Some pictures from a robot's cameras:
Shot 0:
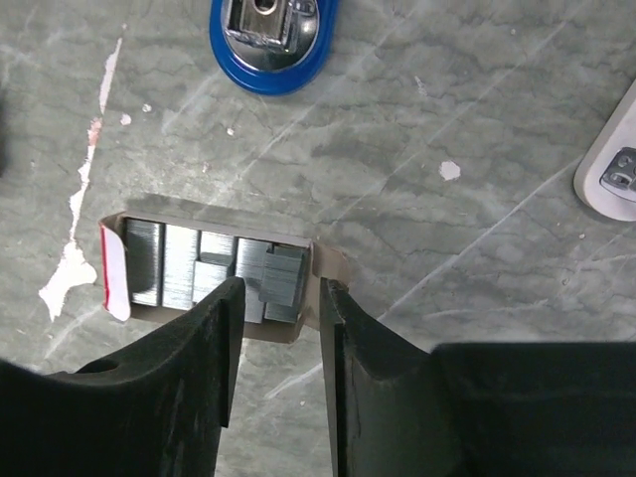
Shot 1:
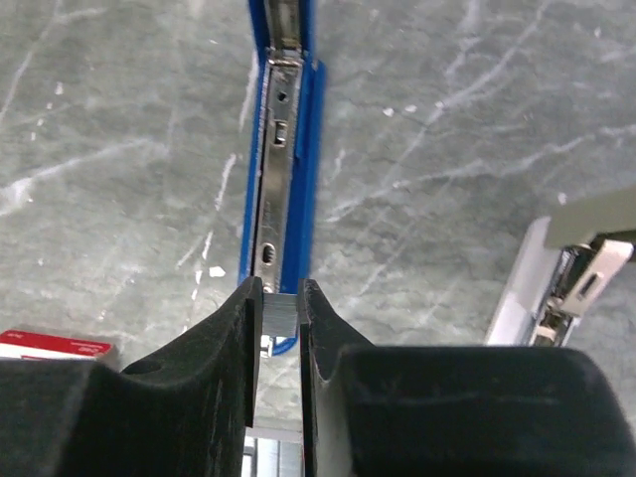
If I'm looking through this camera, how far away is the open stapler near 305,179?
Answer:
around 0.213 meters
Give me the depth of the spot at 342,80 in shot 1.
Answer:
around 0.212 meters
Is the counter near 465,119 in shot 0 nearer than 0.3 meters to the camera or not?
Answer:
yes
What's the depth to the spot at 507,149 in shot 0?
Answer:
around 0.147 meters
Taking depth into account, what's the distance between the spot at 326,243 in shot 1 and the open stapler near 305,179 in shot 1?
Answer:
around 0.036 meters
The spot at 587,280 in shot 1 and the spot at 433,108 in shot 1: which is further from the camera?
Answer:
the spot at 433,108 in shot 1
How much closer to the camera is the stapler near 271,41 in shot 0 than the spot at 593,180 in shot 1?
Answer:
0.107 meters
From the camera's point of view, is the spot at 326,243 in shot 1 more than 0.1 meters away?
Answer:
yes
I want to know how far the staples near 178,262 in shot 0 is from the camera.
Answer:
around 0.157 meters
